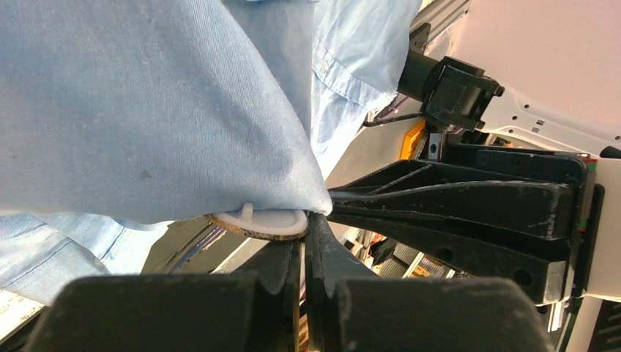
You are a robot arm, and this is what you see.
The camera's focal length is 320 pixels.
Question: In three-dimensional space, how far apart are the spot at [376, 99] and the spot at [477, 53]? (Unit: inches)
Answer: 17.2 inches

Question: The spot at [504, 292] vs the spot at [31, 294], which is nearer the lens?
Answer: the spot at [504, 292]

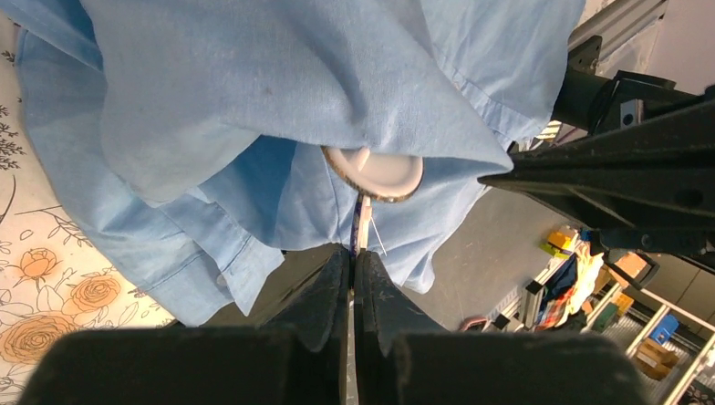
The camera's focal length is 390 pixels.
Question: In three-dimensional space, how far apart are the spot at [477, 61] and the spot at [620, 327]? (Unit: inches)
Answer: 172.8 inches

Question: The spot at [620, 327] vs the spot at [477, 61], which is nearer the lens?
Answer: the spot at [477, 61]

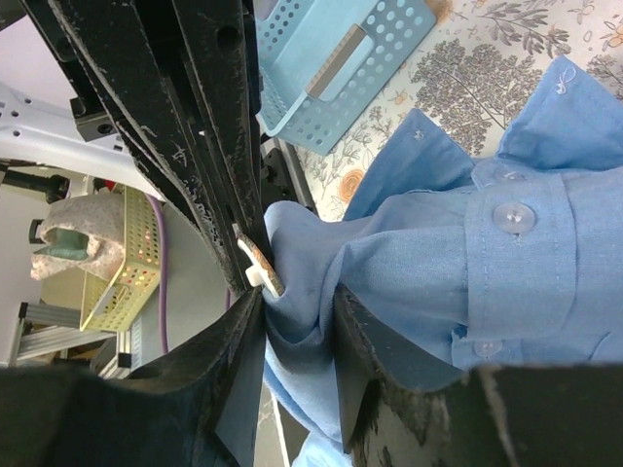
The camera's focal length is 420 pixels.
Question: In three-dimensional space, how far apart are the spot at [356, 147] and the spot at [370, 21]? (Unit: inches)
Answer: 5.1 inches

Question: The spot at [172, 164] vs the spot at [356, 147], which is nearer the lens?
Answer: the spot at [172, 164]

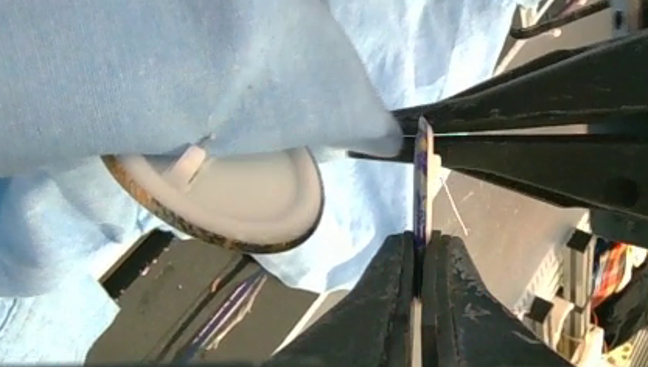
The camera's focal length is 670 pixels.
Question: In three-dimensional space, how far apart are the spot at [549, 45] and the spot at [205, 83]? (Unit: inches)
Answer: 19.0 inches

Question: The spot at [569, 294] vs the spot at [145, 42], which is nearer the lens?
Answer: the spot at [145, 42]

